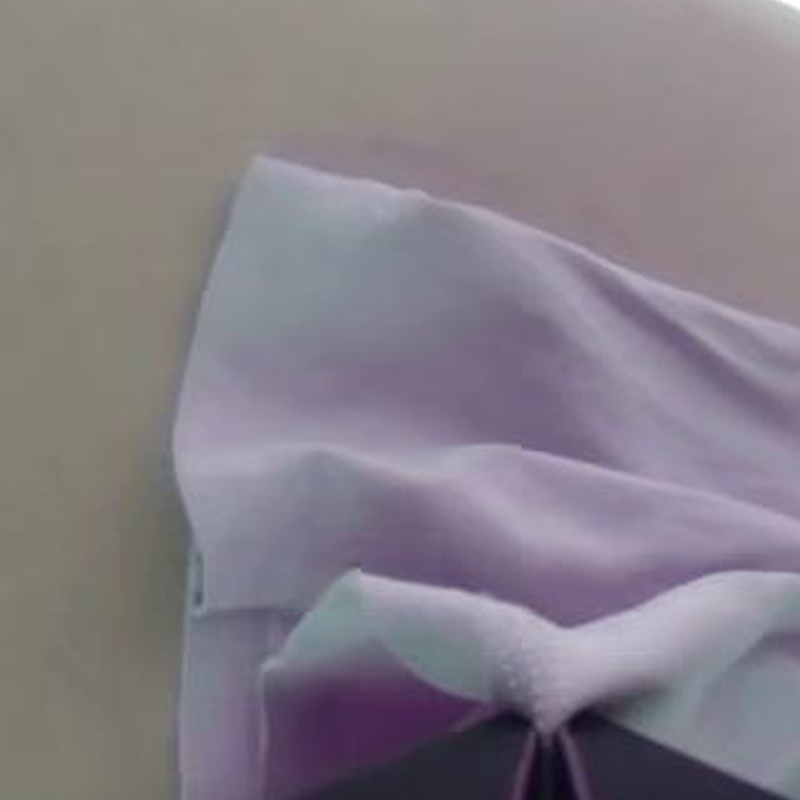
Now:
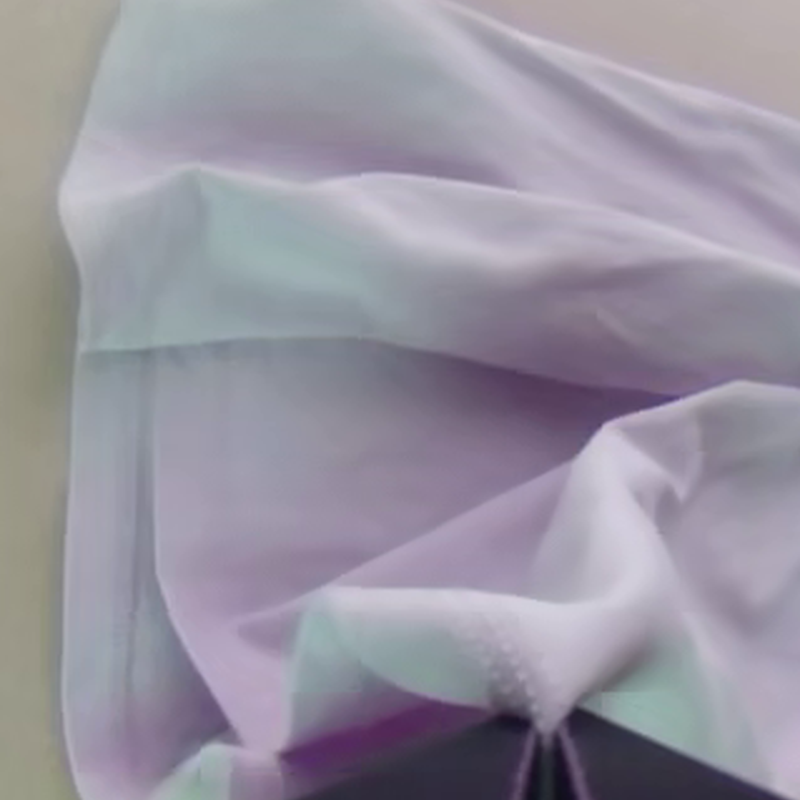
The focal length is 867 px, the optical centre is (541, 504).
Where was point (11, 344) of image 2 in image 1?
[122, 593]
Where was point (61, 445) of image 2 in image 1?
[175, 698]
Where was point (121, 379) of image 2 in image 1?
[233, 639]
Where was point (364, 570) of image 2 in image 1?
out of view
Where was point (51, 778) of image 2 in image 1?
out of view
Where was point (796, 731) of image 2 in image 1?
out of view
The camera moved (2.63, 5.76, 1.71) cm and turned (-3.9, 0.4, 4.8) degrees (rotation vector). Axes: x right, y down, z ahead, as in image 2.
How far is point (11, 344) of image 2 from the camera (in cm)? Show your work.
Match in image 1: (122, 593)
Lens distortion: too large to triangulate
Depth ≈ 18.4 cm
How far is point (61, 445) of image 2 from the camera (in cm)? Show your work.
Match in image 1: (175, 698)
Lens distortion: too large to triangulate
Depth ≈ 18.8 cm
